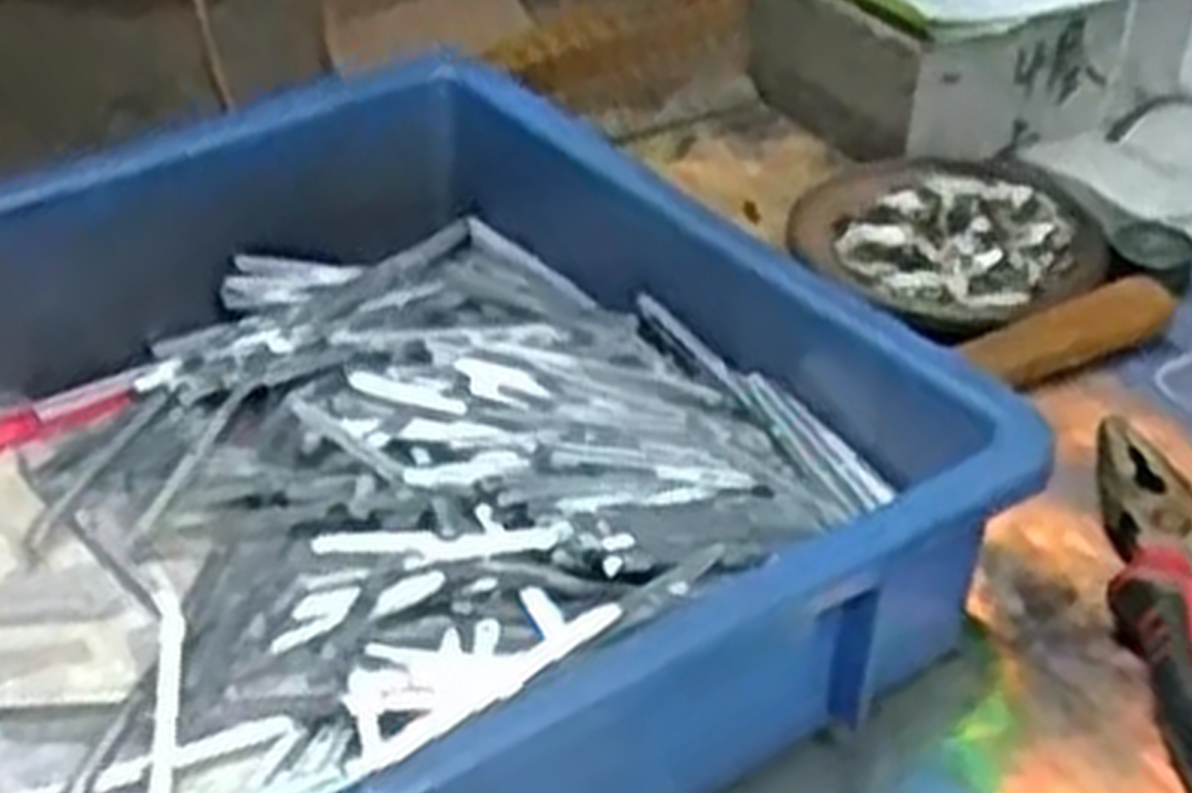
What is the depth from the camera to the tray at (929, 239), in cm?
76.1
